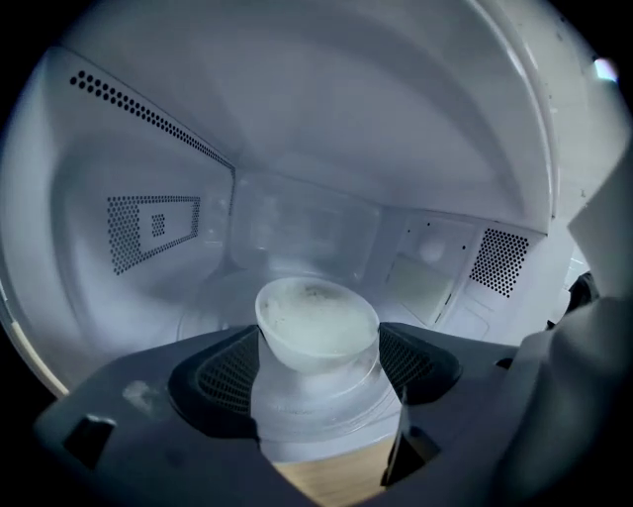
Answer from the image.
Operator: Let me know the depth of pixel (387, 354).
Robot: Approx. 72 millimetres
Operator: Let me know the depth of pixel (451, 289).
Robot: Approx. 139 millimetres
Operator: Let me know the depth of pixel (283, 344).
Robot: Approx. 68 millimetres
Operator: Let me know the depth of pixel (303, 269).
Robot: Approx. 277 millimetres
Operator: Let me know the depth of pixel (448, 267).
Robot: Approx. 147 millimetres
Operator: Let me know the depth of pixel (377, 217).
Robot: Approx. 284 millimetres
